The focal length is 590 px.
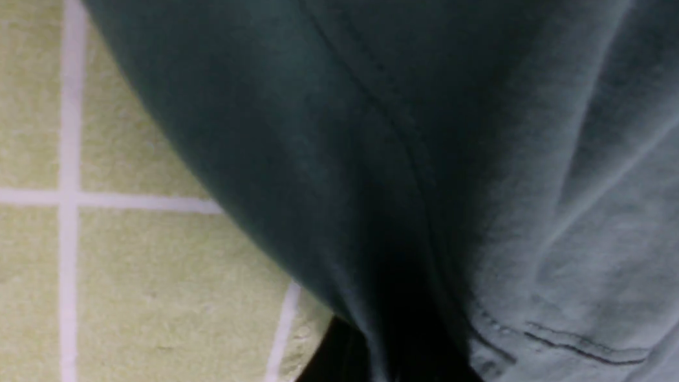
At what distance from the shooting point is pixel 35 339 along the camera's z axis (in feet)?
0.340

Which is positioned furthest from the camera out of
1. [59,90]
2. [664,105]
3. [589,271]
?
[589,271]

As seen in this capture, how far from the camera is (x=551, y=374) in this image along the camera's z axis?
14.5 centimetres

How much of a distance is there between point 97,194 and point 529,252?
7.2cm

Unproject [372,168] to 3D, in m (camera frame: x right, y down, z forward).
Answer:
(0.005, -0.004, 0.096)

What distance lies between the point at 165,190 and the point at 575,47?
0.214 ft

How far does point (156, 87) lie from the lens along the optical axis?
8.1 cm

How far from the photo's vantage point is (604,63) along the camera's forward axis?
0.093m

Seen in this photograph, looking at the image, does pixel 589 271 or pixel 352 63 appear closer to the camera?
pixel 352 63

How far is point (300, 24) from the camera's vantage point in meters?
0.080

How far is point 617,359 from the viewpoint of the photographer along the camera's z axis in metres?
0.146

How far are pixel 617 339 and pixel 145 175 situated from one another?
0.384 feet

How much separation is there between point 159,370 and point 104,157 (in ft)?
0.166

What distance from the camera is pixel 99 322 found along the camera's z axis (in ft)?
0.346

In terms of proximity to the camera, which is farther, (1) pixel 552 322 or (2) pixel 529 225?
(1) pixel 552 322

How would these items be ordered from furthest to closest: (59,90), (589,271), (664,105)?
(589,271) > (664,105) > (59,90)

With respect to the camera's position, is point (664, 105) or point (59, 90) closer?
point (59, 90)

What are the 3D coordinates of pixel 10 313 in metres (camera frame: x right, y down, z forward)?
(-0.054, 0.020, 0.099)

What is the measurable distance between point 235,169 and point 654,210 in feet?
0.291

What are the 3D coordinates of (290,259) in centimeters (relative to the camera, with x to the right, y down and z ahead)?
(-0.8, 1.2, 10.0)

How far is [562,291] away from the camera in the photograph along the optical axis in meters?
0.128

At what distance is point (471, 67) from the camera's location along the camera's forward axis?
8.8 cm
